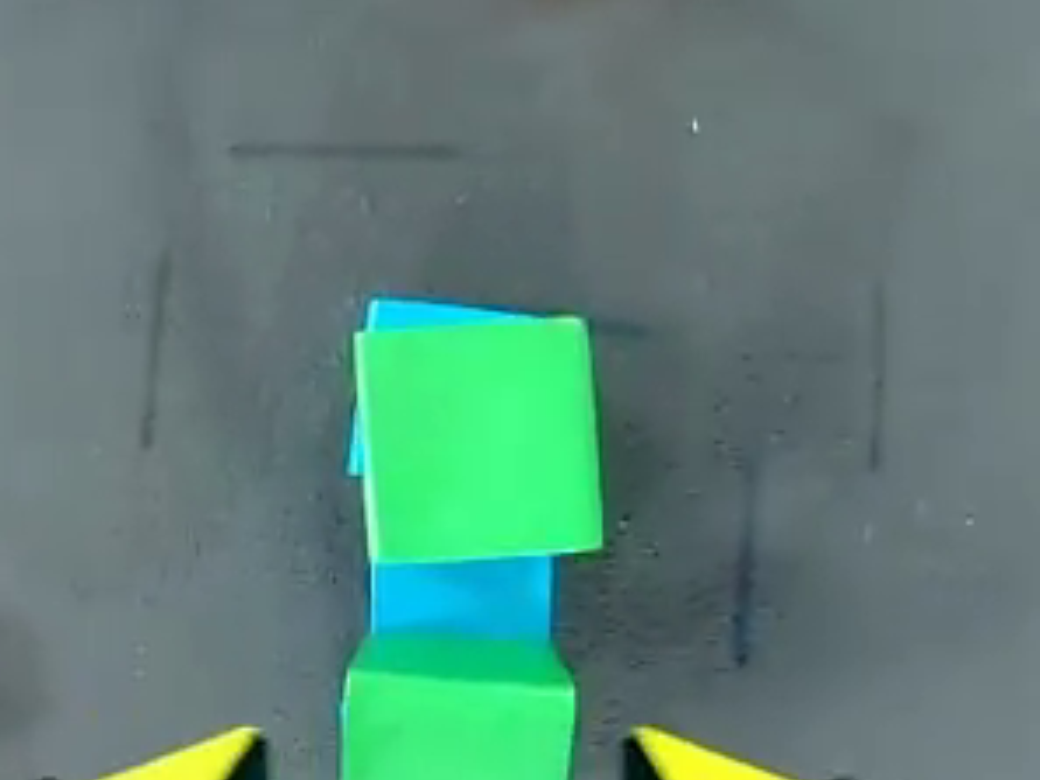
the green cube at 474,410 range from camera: 4 inches.
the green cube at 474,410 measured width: 1 inch.
